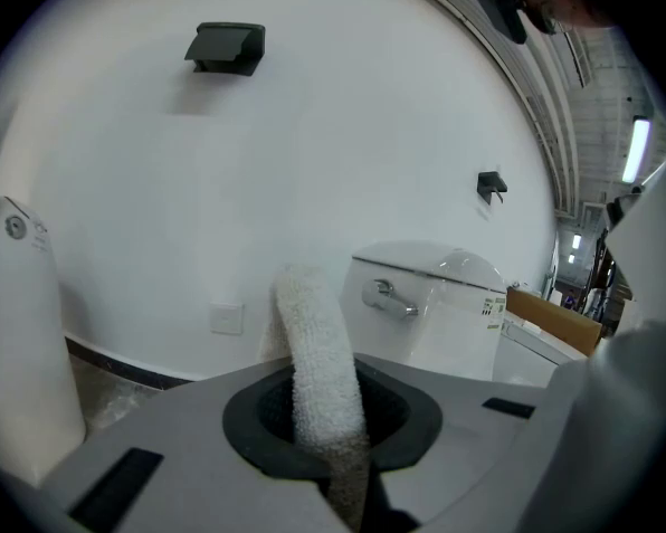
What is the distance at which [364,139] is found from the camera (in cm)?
44.0

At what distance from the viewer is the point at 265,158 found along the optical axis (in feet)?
1.217

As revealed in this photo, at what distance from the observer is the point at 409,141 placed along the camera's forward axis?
0.487m

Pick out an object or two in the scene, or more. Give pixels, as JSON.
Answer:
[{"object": "cloth", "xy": [317, 361]}]

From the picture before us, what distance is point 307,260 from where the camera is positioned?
1.548 ft

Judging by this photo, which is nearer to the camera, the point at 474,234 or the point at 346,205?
the point at 346,205

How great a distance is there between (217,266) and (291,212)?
0.803ft

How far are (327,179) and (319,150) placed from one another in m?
0.086

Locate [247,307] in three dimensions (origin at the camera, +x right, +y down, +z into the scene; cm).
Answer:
(-24.5, 11.9, 44.1)

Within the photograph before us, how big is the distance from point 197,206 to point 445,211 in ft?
2.786

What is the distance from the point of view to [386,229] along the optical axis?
20.99 inches

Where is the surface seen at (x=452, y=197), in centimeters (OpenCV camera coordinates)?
(50.5, -29.5, 60.7)

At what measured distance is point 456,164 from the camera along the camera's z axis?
58.2 centimetres

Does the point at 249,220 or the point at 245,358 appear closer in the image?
the point at 249,220

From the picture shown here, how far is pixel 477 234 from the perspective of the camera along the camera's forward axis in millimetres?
728

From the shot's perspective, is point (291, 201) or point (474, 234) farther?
point (474, 234)

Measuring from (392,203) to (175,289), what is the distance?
706 millimetres

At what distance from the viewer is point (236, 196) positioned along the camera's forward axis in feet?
1.216
